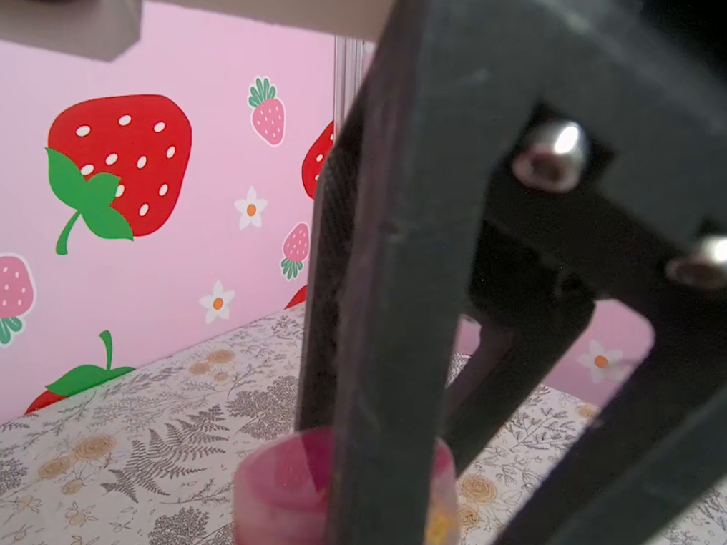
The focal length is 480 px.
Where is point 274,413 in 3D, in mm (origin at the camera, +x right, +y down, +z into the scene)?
(-114, 168, 611)

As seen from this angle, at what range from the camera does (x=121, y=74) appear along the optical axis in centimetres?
58.8

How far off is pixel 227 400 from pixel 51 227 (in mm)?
286

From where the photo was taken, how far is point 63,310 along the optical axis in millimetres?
601

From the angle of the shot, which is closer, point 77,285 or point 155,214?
point 77,285

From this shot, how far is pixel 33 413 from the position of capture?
1.927 ft

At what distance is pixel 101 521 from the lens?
0.440 m

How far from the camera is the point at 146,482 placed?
19.32 inches

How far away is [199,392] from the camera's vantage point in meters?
0.647

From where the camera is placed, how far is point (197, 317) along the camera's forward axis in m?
0.757

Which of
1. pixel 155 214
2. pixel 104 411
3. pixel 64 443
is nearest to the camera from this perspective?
pixel 64 443

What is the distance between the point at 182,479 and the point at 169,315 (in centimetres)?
27.7

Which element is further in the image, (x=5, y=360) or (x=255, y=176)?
(x=255, y=176)

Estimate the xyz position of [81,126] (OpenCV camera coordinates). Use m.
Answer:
(-0.331, -0.160, 0.567)

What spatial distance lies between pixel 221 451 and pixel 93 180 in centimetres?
34.4

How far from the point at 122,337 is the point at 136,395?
8.5 centimetres

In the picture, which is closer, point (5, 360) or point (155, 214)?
point (5, 360)

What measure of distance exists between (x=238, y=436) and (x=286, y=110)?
484mm

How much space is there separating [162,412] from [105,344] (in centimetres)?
13.2

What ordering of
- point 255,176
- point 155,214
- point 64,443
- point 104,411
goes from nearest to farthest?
point 64,443
point 104,411
point 155,214
point 255,176

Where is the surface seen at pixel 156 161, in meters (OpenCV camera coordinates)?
(-0.278, -0.139, 0.647)

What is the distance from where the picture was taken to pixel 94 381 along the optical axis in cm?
65.2

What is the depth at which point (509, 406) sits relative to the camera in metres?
0.100
